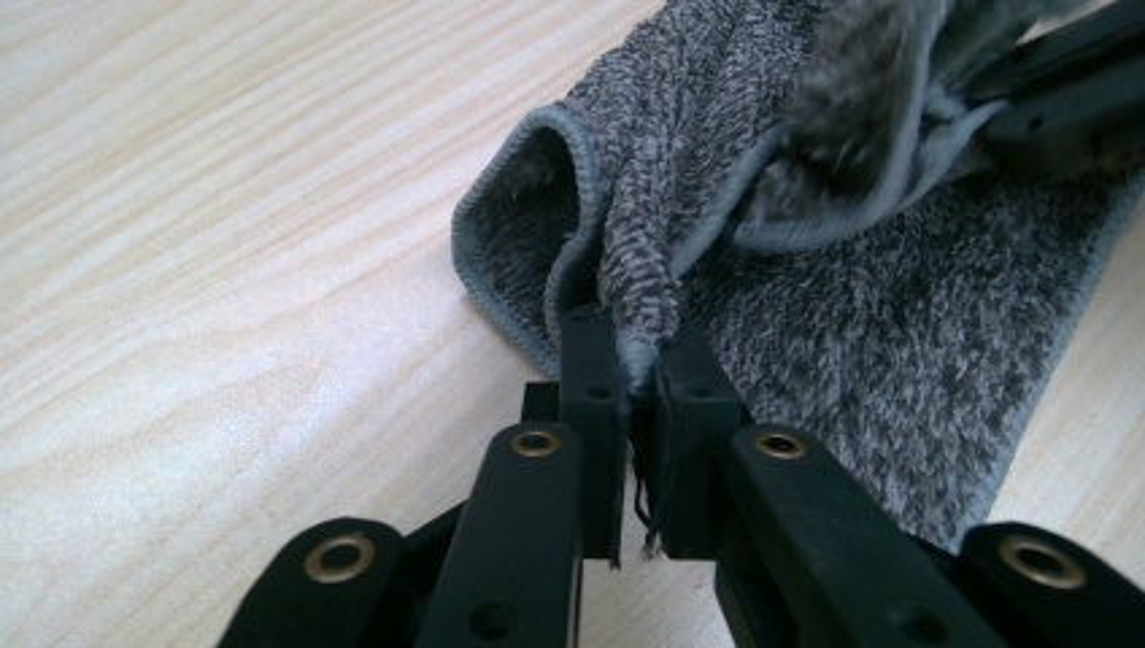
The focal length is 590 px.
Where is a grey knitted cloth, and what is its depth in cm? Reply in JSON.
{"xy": [738, 193], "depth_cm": 11.8}
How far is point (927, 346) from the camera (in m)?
0.12
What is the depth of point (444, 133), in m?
0.16
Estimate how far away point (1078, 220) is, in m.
0.15
